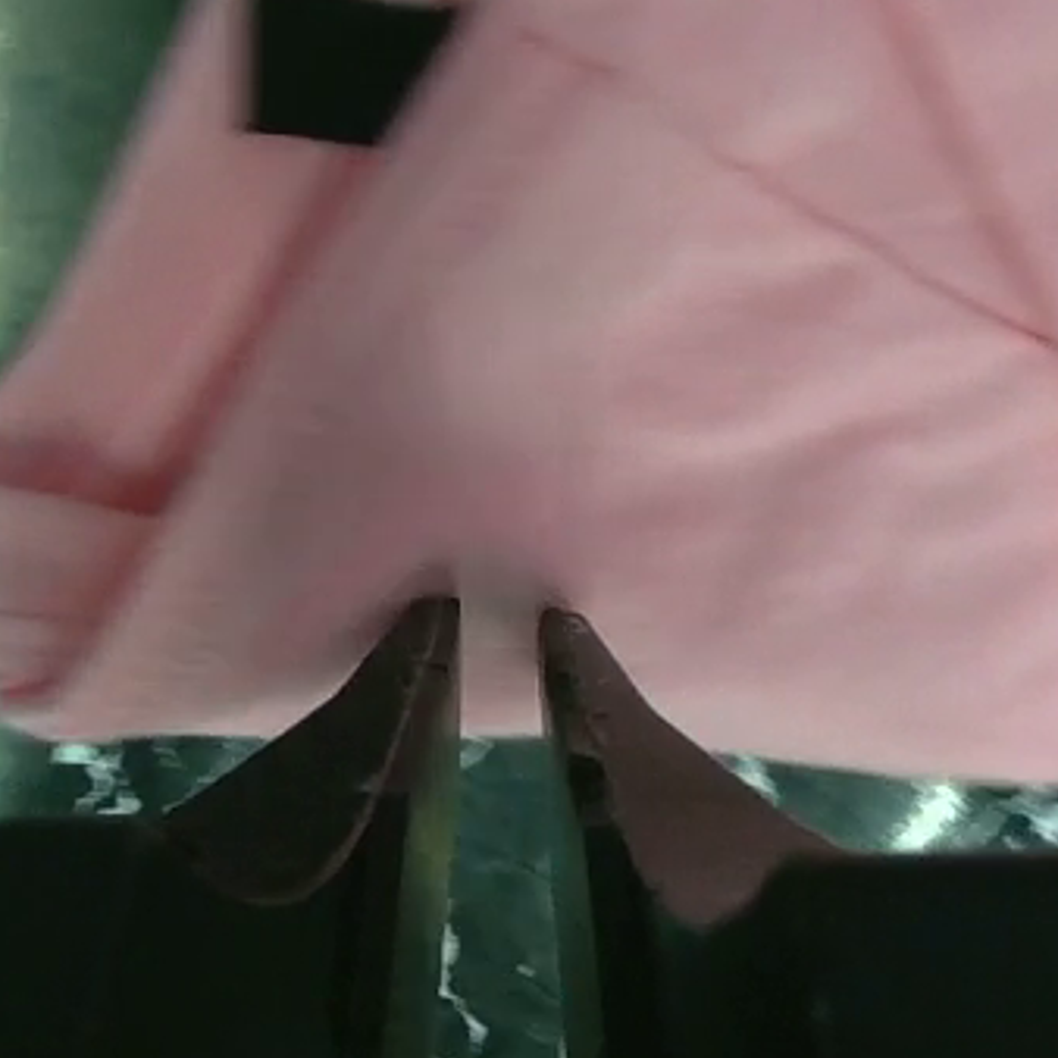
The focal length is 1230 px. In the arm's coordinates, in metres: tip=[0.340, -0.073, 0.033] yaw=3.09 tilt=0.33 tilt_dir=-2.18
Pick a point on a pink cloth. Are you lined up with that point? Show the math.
Pink cloth: pixel (924, 261)
Spot straight below the gripper: (471, 532)
Offset right in the image ≈ 0.058 m
Offset up in the image ≈ 0.037 m
Image right, in the arm's axes = (cos(yaw), sin(yaw)) = (cos(3.09), sin(3.09)) = (-0.999, 0.052)
Image up, in the arm's axes = (-sin(yaw), cos(yaw)) = (-0.052, -0.999)
Move = offset right × image right + offset up × image up = 0.058 × (-0.999, 0.052) + 0.037 × (-0.052, -0.999) = (-0.060, -0.034) m
Goal = tip + move = (0.340, -0.073) + (-0.060, -0.034) = (0.280, -0.107) m
Distance to move = √((-0.060)² + (-0.034)²) = 0.069 m
Lined up (within 0.02 m)? 0.069 ≥ 0.02, so no
